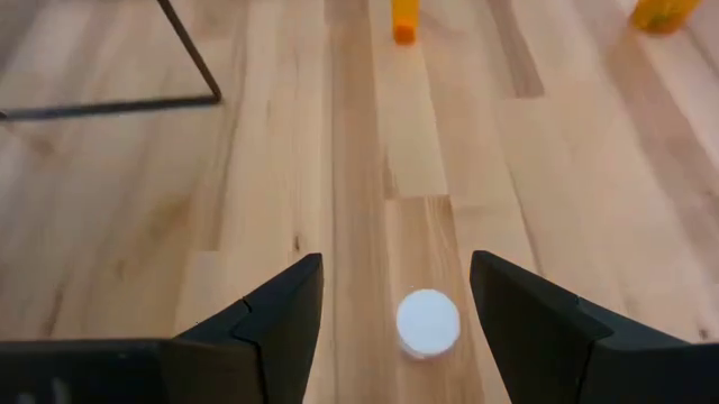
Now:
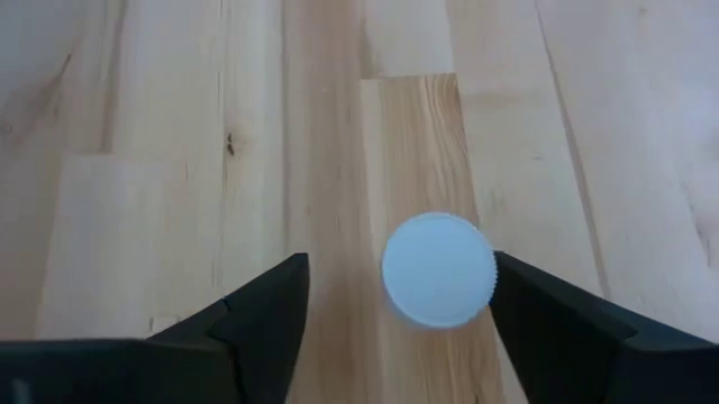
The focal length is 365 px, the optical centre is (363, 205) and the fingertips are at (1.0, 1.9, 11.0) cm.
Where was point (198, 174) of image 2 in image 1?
[275, 264]
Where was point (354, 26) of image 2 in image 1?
[379, 162]
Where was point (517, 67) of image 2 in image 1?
[491, 190]
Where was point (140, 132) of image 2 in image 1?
[238, 236]
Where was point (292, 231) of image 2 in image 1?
[338, 305]
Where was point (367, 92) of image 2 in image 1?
[389, 208]
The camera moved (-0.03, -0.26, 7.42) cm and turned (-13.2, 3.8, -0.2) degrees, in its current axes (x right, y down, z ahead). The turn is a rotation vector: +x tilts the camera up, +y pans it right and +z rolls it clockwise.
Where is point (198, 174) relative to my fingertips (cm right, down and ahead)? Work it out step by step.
Match in image 1: (275, 264)
Lens distortion: small
Corrected for the turn = (275, 264) rotated by (13.2, -3.8, 0.2) degrees = (250, 179)
Parallax in x = 250 − 198 = 52 px
Pixels from centre = 250 − 363 = -113 px
Depth = (focal length × move right − pixels from centre × move ahead) ÷ parallax = (365 × (-0.03) − (-113) × 7.42) ÷ 52 = (-10.95 − (-838.46)) ÷ 52 = 827.51 ÷ 52 = 15.9 cm
Right of the camera = (x − centre x) × depth ÷ focal length = (198 − 363) × 15.9 ÷ 365 = -7.2 cm
Down from the camera = (y − centre y) × depth ÷ focal length = (174 − 205) × 15.9 ÷ 365 = -1.4 cm
Offset = (right, down, depth) − fingertips = (-7.2, -1.4, 15.9) − (1.0, 1.9, 11.0) = (-8.2, -3.3, 4.9) cm
Between the fingers? no
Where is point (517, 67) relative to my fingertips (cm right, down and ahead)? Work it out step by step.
Match in image 1: (491, 190)
Lens distortion: small
Corrected for the turn = (491, 190) rotated by (13.2, -3.8, 0.2) degrees = (469, 105)
Parallax in x = 469 − 517 = -48 px
Pixels from centre = 469 − 363 = 106 px
Depth = (focal length × move right − pixels from centre × move ahead) ÷ parallax = (365 × (-0.03) − 106 × 7.42) ÷ (-48) = (-10.95 − 786.52) ÷ (-48) = -797.47 ÷ (-48) = 16.6 cm
Right of the camera = (x − centre x) × depth ÷ focal length = (517 − 363) × 16.6 ÷ 365 = 7.0 cm
Down from the camera = (y − centre y) × depth ÷ focal length = (67 − 205) × 16.6 ÷ 365 = -6.3 cm
Offset = (right, down, depth) − fingertips = (7.0, -6.3, 16.6) − (1.0, 1.9, 11.0) = (6.0, -8.2, 5.6) cm
Between the fingers? no
